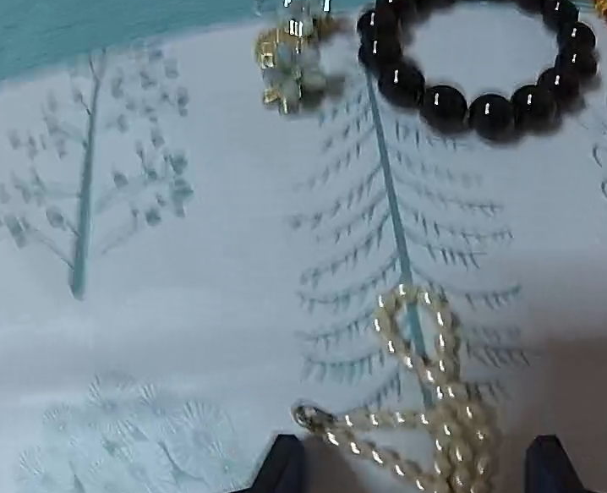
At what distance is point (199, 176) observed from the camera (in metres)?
0.16

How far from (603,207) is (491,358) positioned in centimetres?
6.3

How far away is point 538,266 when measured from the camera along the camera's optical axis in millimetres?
137

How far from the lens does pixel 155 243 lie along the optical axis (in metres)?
0.16

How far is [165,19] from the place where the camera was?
0.670 feet

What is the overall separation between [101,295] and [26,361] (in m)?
0.03

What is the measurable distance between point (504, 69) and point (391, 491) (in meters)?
0.15

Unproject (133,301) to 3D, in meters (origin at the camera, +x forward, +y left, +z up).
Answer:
(0.149, 0.051, -0.015)

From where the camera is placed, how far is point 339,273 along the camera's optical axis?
14.4cm

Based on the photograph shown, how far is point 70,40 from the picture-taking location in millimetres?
210

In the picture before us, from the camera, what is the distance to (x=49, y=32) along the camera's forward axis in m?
0.22

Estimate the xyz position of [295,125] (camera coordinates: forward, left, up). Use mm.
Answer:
(168, 4, 40)

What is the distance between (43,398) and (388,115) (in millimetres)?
140

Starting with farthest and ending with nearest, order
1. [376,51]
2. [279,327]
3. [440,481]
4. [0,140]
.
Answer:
[0,140], [376,51], [279,327], [440,481]

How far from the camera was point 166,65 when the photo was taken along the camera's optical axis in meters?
0.19

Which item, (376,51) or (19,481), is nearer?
(19,481)

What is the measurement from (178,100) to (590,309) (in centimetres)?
15.3

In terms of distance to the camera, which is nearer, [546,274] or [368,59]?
[546,274]

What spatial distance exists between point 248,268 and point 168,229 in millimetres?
30

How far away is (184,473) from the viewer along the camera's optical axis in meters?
0.13

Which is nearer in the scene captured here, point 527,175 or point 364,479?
point 364,479

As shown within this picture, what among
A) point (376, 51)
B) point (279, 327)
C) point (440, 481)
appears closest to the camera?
point (440, 481)

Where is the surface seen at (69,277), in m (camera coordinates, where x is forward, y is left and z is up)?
(0.155, 0.076, -0.008)
